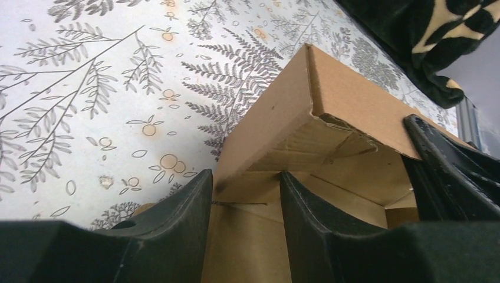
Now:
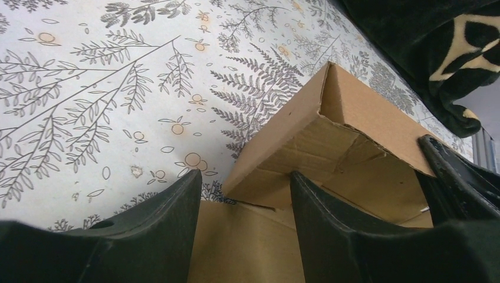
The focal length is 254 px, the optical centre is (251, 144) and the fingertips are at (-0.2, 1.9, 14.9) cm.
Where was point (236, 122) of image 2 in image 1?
[213, 116]
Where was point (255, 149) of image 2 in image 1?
[239, 147]
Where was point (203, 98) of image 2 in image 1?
[175, 93]
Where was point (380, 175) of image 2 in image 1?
[368, 162]
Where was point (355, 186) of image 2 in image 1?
[345, 173]
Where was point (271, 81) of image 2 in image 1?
[249, 68]
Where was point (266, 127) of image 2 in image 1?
[246, 118]
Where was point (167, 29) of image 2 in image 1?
[128, 19]
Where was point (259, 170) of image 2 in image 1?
[248, 172]
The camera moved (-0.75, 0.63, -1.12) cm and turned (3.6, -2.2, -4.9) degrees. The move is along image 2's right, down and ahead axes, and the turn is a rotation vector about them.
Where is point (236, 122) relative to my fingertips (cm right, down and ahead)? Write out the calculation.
In image 1: (213, 116)
Lens distortion: small
Corrected for the turn = (213, 116) rotated by (-3.6, 2.2, 4.9) degrees = (225, 129)
Parallax in x = 225 - 236 = -11 px
Pixels from centre = 225 - 251 = -26 px
Depth = (focal length * move right - pixels from centre * move ahead) / parallax = (254 * (-0.75) - (-26) * (-1.12)) / (-11) = (-190.5 - 29.12) / (-11) = -219.62 / (-11) = 20.0 cm
Right of the camera = (x - centre x) * depth / focal length = (236 - 251) * 20.0 / 254 = -1.2 cm
Down from the camera = (y - centre y) * depth / focal length = (122 - 144) * 20.0 / 254 = -1.7 cm
From the fingertips = (right, down, depth) - fingertips = (-1.2, -1.7, 20.0) - (-0.2, 1.9, 14.9) = (-1.0, -3.6, 5.1) cm
If I closed now, would that point be between the fingertips? no
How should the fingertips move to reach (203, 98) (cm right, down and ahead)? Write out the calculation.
In image 1: (175, 93)
Lens distortion: small
Corrected for the turn = (175, 93) rotated by (-3.6, 2.2, 4.9) degrees = (190, 104)
Parallax in x = 190 - 203 = -13 px
Pixels from centre = 190 - 251 = -61 px
Depth = (focal length * move right - pixels from centre * move ahead) / parallax = (254 * (-0.75) - (-61) * (-1.12)) / (-13) = (-190.5 - 68.32) / (-13) = -258.82 / (-13) = 19.9 cm
Right of the camera = (x - centre x) * depth / focal length = (203 - 251) * 19.9 / 254 = -3.8 cm
Down from the camera = (y - centre y) * depth / focal length = (98 - 144) * 19.9 / 254 = -3.6 cm
From the fingertips = (right, down, depth) - fingertips = (-3.8, -3.6, 19.9) - (-0.2, 1.9, 14.9) = (-3.6, -5.5, 5.0) cm
If I closed now, would that point be between the fingertips? no
